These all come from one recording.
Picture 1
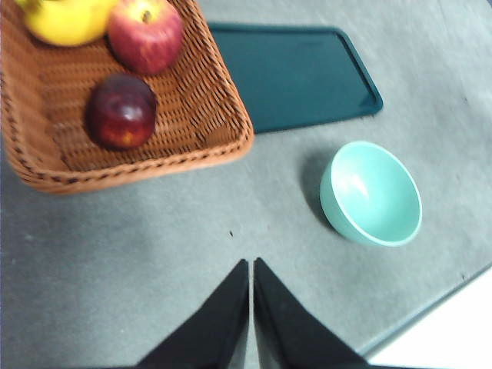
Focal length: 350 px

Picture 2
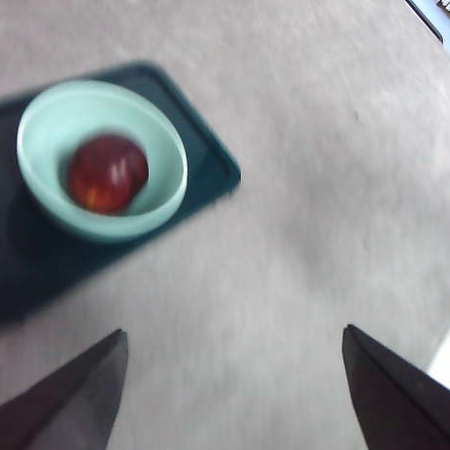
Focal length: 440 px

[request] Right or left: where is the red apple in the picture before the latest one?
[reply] left
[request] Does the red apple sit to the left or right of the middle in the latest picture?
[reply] left
